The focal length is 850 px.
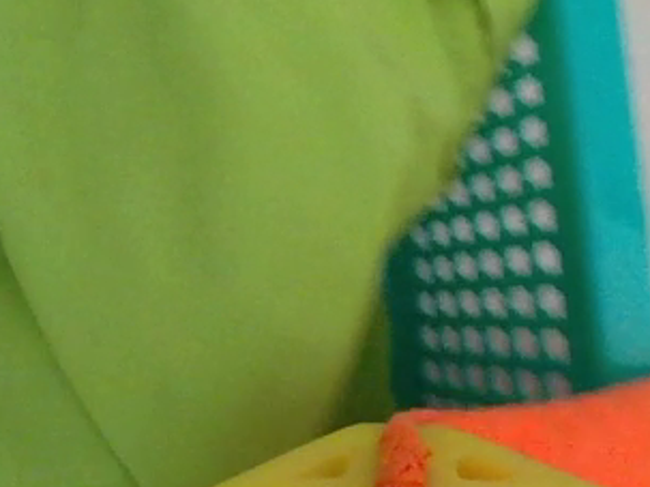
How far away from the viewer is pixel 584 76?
0.190 m

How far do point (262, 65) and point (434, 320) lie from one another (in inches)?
5.49

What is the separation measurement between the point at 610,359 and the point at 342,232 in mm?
80

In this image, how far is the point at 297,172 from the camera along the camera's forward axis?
0.460 feet

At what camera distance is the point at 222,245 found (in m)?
0.139

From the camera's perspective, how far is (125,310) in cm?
14.4

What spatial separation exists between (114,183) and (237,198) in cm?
2.3

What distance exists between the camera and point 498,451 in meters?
0.084

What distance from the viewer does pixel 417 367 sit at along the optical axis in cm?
27.4

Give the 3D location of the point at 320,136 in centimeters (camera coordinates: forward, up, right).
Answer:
(14.3, 1.8, -0.1)

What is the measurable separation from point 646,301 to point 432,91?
0.228 ft

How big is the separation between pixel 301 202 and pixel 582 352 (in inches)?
3.47

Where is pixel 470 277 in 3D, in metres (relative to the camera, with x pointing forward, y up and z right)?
(0.239, -0.009, 0.042)

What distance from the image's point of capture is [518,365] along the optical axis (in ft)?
0.722

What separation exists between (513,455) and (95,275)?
3.37 inches

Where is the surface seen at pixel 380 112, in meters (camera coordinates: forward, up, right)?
(0.147, 0.023, 0.010)

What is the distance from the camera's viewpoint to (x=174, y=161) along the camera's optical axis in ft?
0.469

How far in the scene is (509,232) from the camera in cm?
21.8
